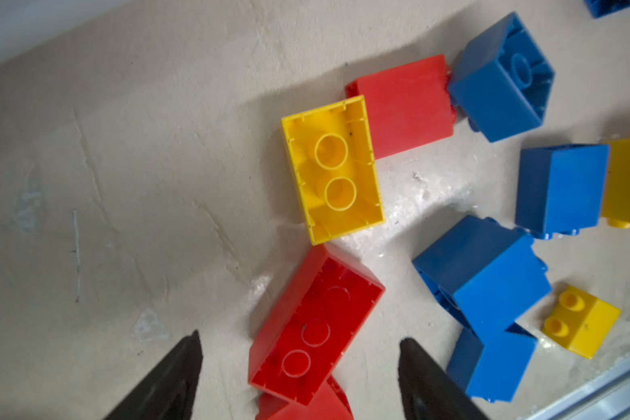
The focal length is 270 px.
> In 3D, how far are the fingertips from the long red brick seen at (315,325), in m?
Approximately 0.028 m.
